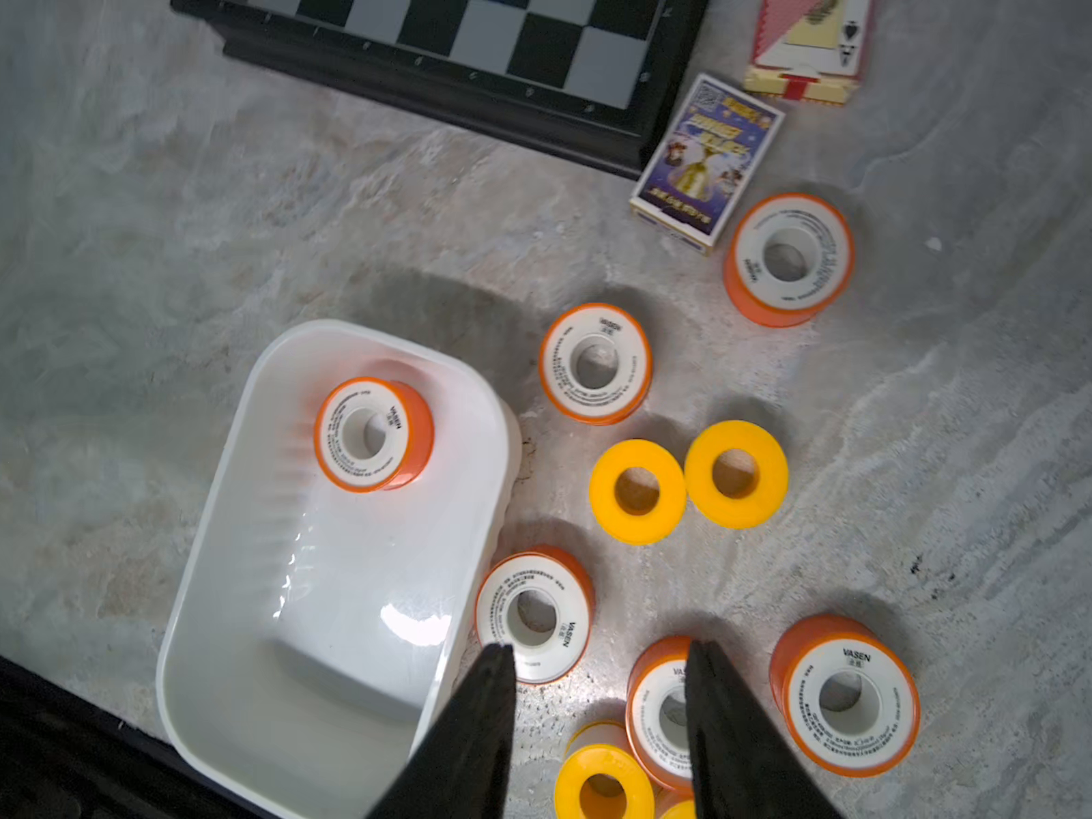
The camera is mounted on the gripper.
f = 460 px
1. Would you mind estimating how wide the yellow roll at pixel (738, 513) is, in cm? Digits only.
5.8
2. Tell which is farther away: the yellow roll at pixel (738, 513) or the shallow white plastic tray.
shallow white plastic tray
